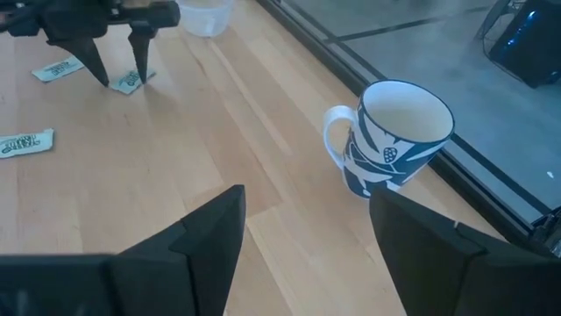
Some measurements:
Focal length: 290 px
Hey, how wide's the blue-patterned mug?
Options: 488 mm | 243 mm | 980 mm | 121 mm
121 mm
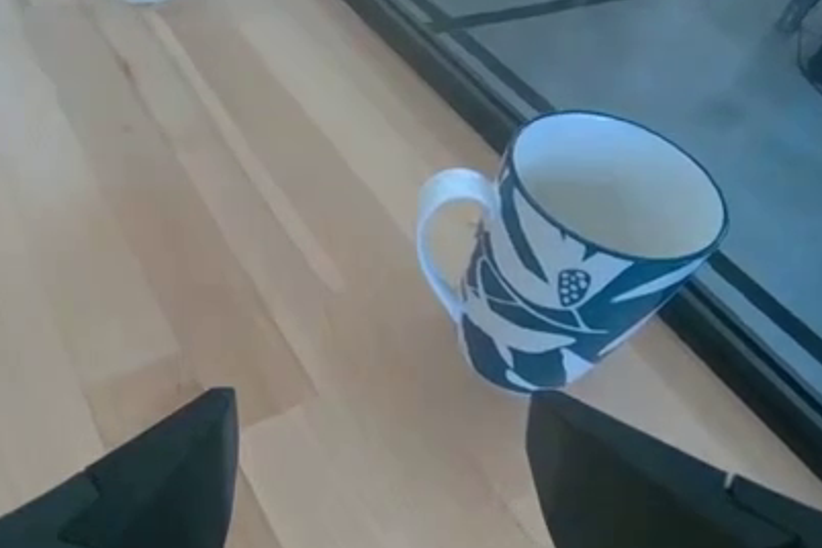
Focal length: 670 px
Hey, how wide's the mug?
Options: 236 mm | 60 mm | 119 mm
119 mm
